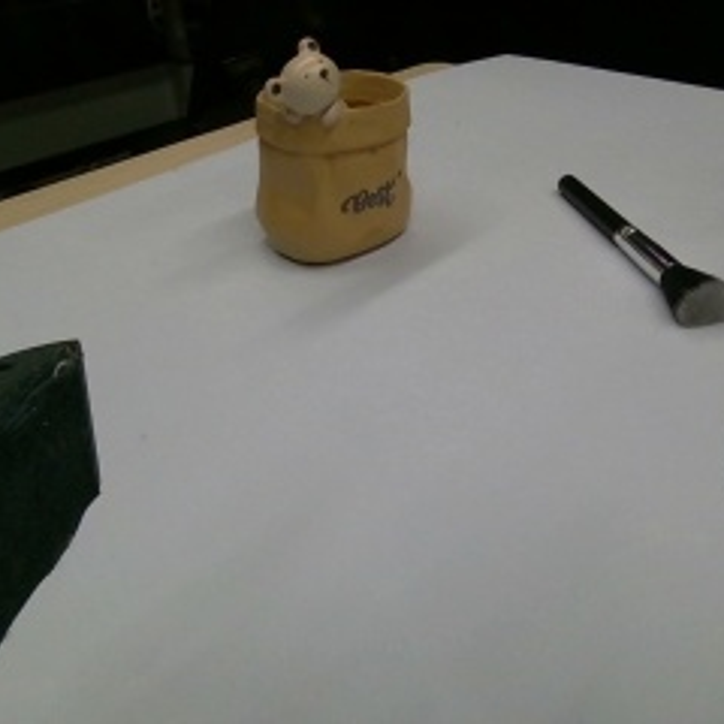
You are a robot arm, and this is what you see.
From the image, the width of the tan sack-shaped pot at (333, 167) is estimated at 7.2 cm.
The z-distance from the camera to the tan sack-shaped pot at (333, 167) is 31.1 cm.
